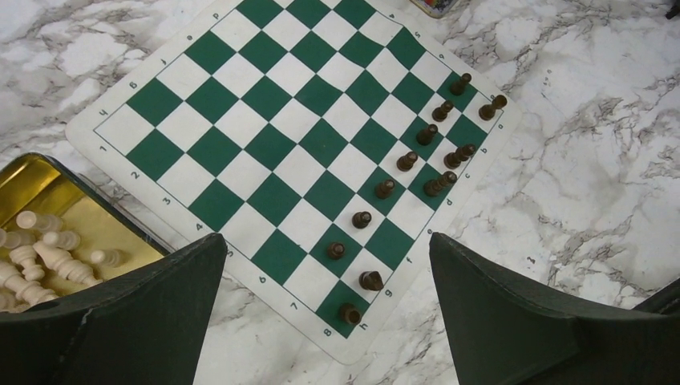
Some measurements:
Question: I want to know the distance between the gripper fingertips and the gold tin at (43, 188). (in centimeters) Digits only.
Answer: 28.4

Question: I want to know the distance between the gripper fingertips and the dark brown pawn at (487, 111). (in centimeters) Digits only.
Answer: 30.2

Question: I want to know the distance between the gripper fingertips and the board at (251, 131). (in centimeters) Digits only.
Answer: 21.9

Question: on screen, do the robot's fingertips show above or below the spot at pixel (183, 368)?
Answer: above

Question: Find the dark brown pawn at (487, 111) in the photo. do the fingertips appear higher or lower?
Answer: lower

